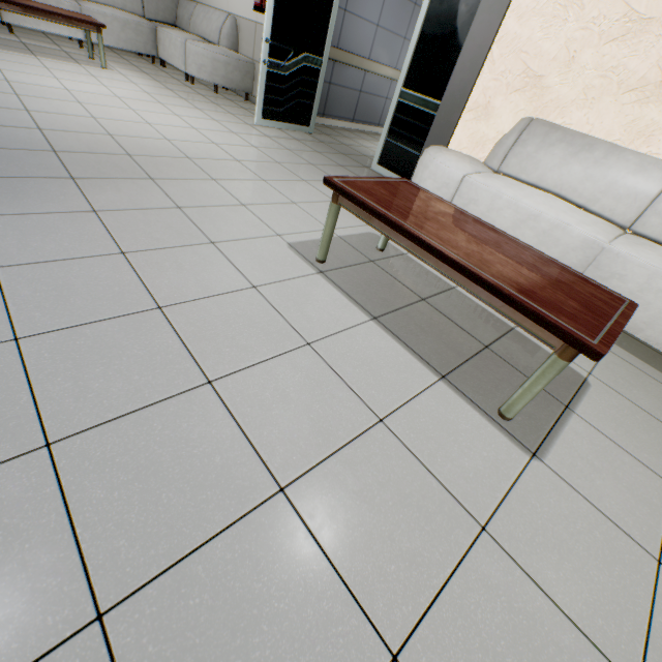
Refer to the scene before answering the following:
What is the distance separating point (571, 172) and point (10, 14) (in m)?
8.04

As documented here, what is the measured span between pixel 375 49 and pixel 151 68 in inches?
163

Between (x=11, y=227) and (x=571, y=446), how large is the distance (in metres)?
2.96

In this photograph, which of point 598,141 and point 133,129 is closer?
point 598,141

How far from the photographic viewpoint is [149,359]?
51.3 inches

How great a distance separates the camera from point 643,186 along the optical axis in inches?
101

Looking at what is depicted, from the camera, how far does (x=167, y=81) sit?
556 centimetres

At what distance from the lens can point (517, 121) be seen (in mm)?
3230

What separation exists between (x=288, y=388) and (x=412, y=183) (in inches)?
69.5

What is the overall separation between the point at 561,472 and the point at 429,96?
4117mm

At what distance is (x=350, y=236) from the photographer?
271 centimetres

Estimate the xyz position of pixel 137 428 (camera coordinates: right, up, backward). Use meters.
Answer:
(-0.64, -0.32, -1.09)

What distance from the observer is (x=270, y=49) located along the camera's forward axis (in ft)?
14.2

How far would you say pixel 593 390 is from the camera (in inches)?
76.6

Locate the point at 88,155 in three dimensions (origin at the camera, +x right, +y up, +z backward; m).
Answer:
(-1.88, 1.36, -2.56)

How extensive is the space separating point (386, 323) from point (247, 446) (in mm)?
1077

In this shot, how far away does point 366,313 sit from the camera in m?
1.93

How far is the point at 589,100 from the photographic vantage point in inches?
111

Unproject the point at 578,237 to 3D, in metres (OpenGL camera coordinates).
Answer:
(1.80, 0.68, -2.40)

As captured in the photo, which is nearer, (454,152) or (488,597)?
(488,597)

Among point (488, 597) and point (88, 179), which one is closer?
point (488, 597)

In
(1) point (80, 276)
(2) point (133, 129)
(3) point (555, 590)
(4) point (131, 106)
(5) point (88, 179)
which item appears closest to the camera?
(3) point (555, 590)

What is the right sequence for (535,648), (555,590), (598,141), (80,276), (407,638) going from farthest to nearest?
(598,141), (80,276), (555,590), (535,648), (407,638)
